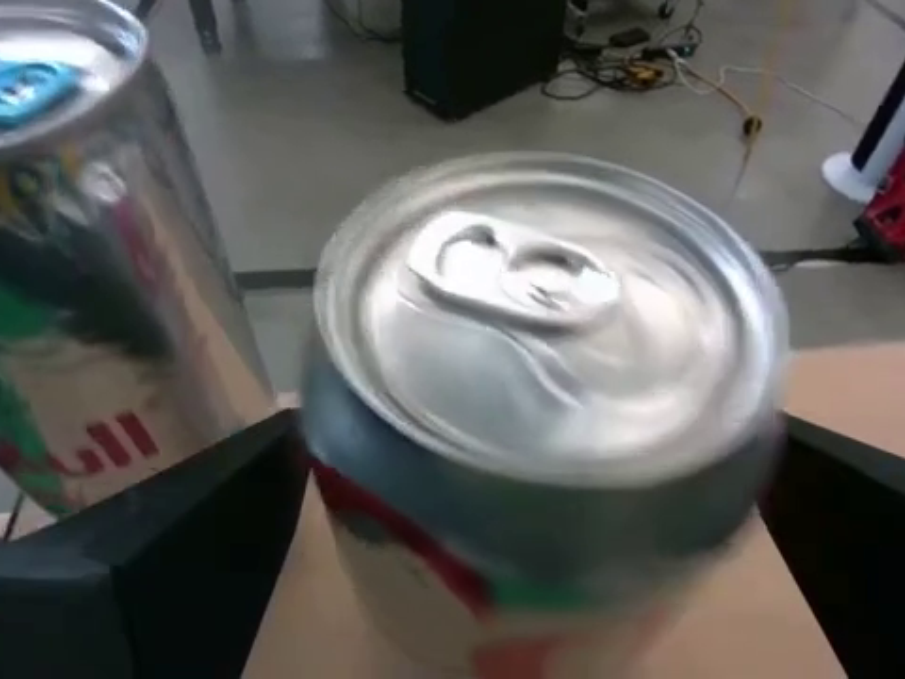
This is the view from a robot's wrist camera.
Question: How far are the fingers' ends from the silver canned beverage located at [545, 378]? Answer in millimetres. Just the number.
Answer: 35

